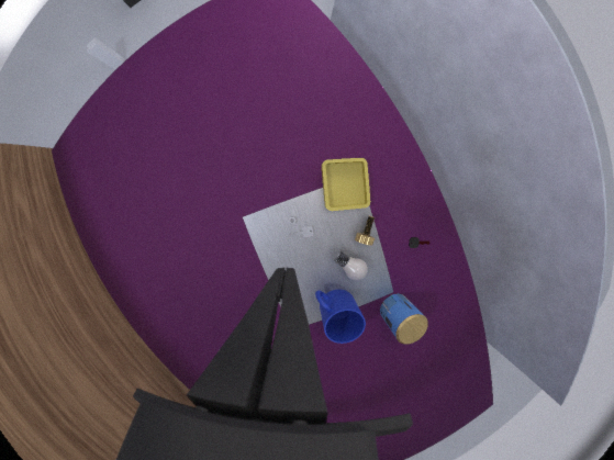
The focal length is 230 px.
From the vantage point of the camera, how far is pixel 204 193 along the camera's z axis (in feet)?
1.479

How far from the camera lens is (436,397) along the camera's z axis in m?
0.604

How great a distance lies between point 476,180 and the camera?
0.615m

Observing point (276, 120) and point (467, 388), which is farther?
point (467, 388)

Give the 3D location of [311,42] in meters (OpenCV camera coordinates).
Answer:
(0.008, -0.417, 0.401)

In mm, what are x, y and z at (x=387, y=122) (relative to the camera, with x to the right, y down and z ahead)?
(171, -229, 442)

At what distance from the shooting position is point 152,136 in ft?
1.381

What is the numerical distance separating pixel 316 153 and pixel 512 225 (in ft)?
2.130

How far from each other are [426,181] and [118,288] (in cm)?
82.9

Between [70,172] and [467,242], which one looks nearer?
[70,172]

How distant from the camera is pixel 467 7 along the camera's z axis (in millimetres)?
241

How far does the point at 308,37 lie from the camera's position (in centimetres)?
39.9

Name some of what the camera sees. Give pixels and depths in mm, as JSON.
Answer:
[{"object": "key", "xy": [416, 243], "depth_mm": 487}, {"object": "tray", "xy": [345, 183], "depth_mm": 458}, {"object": "mug", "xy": [344, 321], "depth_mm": 497}, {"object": "bulb", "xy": [350, 266], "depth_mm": 451}, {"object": "can", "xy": [403, 318], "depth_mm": 410}, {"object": "bolt", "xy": [366, 233], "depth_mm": 455}]

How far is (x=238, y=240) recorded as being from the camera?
1.547 feet

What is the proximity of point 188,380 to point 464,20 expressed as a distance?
1.181 meters

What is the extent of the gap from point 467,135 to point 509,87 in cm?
24.1

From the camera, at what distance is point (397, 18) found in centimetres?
44.3

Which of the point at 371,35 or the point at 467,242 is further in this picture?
the point at 467,242
